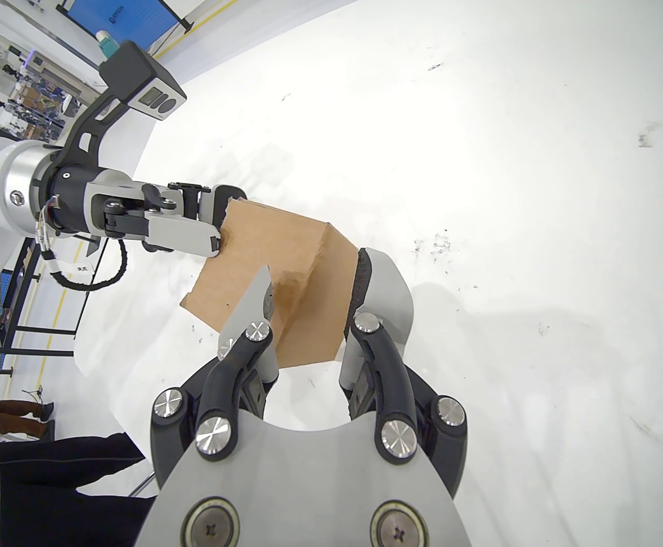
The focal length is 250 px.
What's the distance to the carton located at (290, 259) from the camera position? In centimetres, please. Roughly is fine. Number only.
13
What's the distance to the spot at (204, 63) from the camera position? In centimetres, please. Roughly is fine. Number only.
195
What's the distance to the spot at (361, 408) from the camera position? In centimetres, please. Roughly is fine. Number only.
7
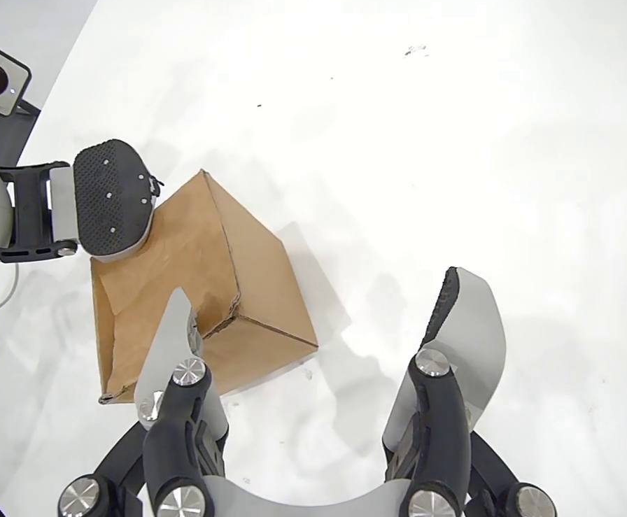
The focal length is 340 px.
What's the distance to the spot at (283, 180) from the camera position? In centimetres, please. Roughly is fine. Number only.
24
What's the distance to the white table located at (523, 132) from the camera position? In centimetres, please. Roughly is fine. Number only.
19
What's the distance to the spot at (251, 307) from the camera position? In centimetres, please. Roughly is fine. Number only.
14
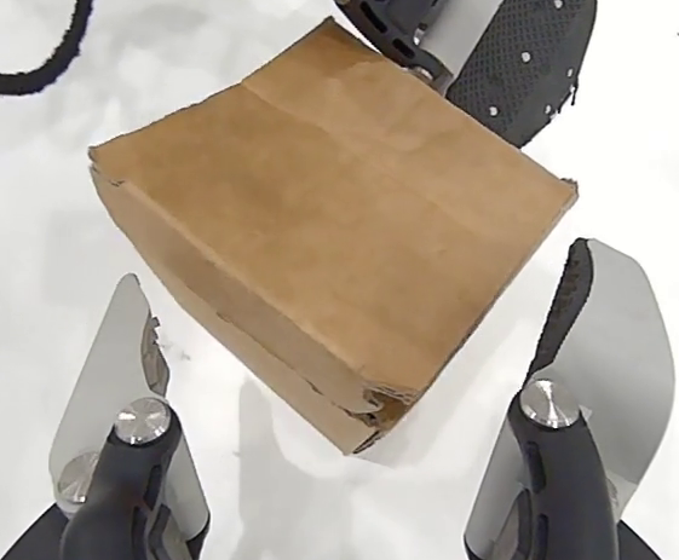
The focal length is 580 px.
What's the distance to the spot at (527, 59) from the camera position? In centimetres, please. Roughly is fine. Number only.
16
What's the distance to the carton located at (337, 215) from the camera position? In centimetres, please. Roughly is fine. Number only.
12
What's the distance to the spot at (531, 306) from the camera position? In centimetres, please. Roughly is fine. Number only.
21
